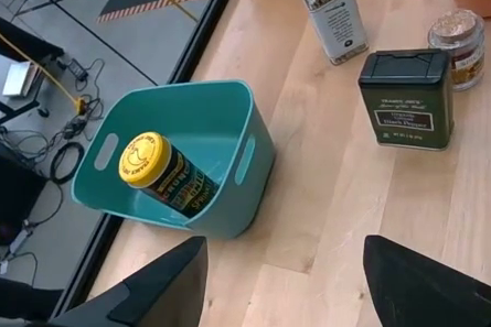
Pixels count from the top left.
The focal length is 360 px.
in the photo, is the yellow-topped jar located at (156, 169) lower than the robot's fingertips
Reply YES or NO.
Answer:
NO
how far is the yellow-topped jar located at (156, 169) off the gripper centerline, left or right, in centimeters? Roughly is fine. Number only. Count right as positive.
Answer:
-9
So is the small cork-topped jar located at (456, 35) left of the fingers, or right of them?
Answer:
right
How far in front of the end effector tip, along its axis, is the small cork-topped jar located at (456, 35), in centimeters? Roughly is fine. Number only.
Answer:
20
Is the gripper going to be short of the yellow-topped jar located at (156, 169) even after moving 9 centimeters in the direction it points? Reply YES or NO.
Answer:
YES
